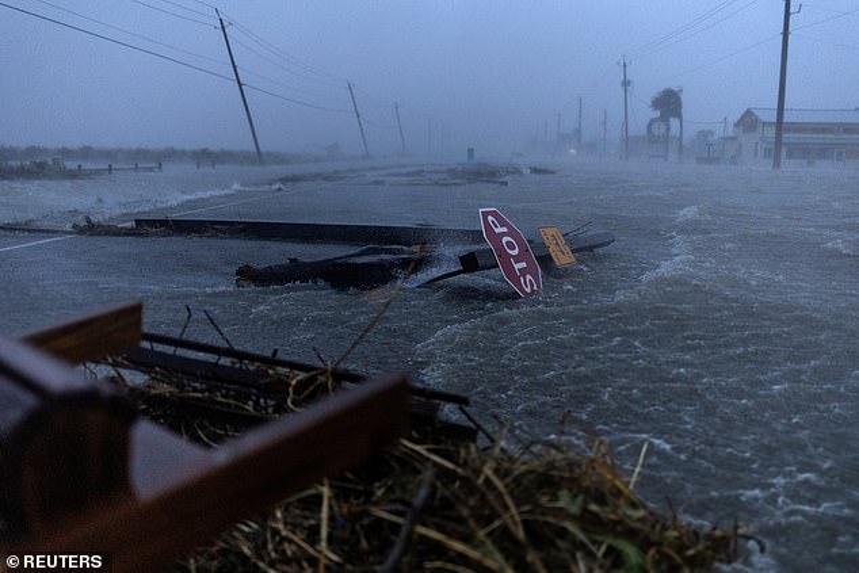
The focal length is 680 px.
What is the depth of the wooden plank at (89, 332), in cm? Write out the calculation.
Opposite edges: (25, 342), (143, 306)
Physical size: about 36.6 cm
Size in pixels = sqrt((143 - 25)^2 + (342 - 306)^2) = 123 px
Distance = focal length * physical size / size in pixels = 680 * 36.6 / 123 = 202.3 cm
